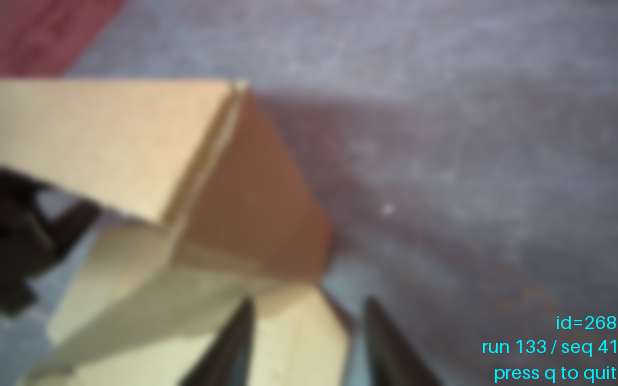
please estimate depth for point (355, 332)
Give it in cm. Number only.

15.1

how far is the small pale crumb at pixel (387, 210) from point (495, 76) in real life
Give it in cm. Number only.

14.8

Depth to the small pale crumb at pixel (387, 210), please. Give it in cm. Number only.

17.4

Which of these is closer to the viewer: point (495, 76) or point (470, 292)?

point (470, 292)

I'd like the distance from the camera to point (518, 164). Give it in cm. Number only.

16.0

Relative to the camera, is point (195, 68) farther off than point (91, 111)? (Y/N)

Y

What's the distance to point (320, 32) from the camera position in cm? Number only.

27.2

